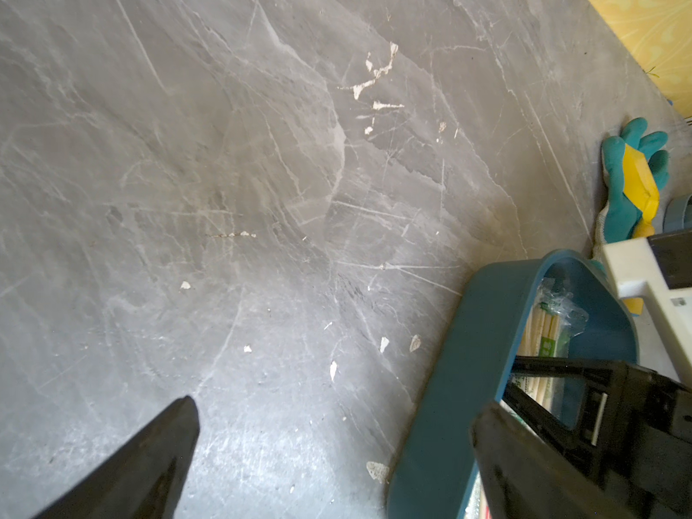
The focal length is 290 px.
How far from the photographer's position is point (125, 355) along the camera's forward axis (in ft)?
0.46

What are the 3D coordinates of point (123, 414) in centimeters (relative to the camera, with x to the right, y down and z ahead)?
(-11.3, 7.3, 14.1)

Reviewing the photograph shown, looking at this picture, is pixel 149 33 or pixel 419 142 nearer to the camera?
pixel 149 33

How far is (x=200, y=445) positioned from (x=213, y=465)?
1.4cm

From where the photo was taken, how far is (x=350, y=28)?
203 mm

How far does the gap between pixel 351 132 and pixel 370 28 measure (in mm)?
77

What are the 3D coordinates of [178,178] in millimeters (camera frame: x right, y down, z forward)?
(-92, -42, 152)

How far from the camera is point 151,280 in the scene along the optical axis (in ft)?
0.48

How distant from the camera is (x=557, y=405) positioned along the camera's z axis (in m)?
0.29

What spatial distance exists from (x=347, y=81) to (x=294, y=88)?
4.2 cm

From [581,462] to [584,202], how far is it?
0.29 metres

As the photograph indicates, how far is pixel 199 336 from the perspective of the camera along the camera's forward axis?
0.16 metres

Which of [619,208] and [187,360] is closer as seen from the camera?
[187,360]

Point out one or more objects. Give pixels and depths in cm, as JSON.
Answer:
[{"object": "box", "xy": [438, 404], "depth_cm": 21.5}]

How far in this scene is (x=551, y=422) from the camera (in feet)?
0.61

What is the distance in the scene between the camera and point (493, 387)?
0.19m

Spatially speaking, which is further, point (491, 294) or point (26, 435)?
point (491, 294)

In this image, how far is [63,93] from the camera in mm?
128
